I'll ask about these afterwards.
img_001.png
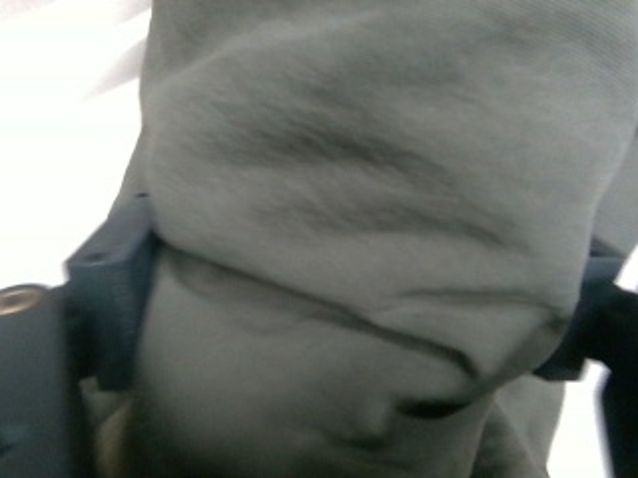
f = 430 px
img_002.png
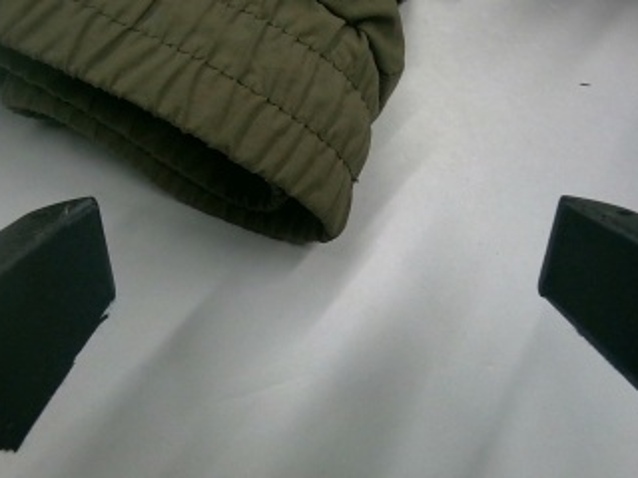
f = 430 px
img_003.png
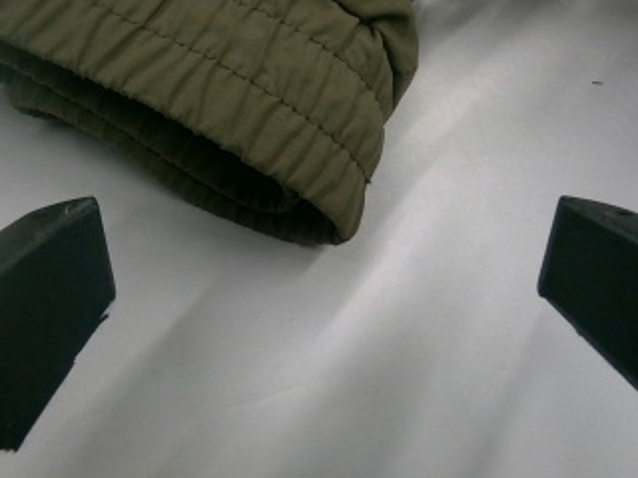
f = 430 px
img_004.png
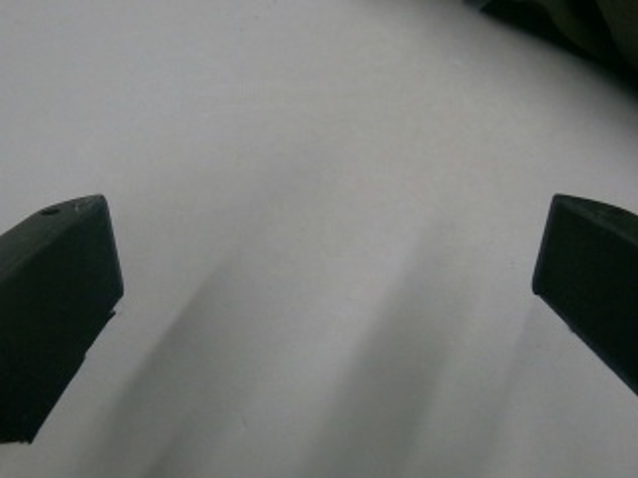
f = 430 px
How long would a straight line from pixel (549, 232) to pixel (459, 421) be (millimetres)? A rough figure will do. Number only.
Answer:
60
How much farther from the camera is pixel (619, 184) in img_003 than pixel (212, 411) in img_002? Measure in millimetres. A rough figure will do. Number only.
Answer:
65
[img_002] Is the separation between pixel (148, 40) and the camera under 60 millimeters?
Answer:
no
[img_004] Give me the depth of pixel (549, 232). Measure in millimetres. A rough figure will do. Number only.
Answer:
81
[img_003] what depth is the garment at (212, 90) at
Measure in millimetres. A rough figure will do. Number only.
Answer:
95
